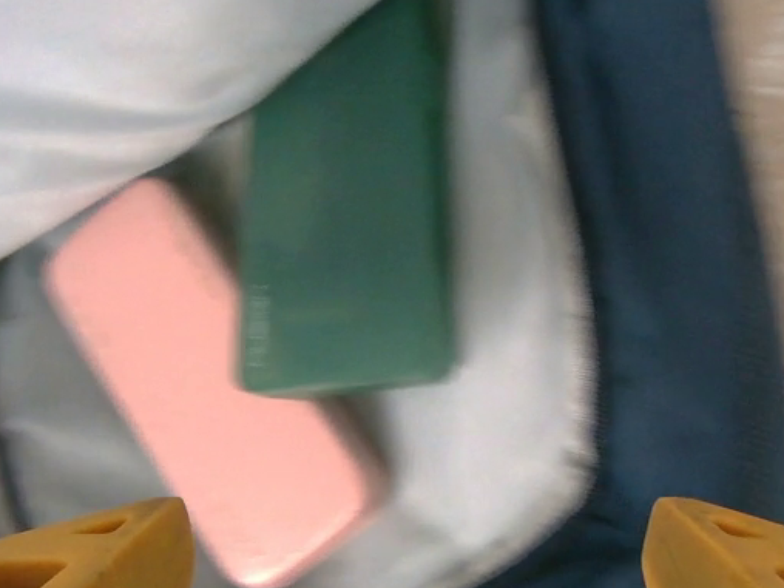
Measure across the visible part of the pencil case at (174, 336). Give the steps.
Physical size: about 16.3 cm
Edges: (93, 216), (324, 555)
Apparent size = sqrt((324 - 93)^2 + (555 - 216)^2) = 410 px
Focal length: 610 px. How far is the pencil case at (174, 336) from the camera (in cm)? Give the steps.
Depth = focal length * physical size / apparent size = 610 * 16.3 / 410 = 24.3 cm
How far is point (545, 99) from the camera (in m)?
0.203
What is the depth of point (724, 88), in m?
0.192
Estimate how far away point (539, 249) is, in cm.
20.3
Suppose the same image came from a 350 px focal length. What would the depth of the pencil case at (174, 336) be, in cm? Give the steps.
Depth = focal length * physical size / apparent size = 350 * 16.3 / 410 = 13.9 cm
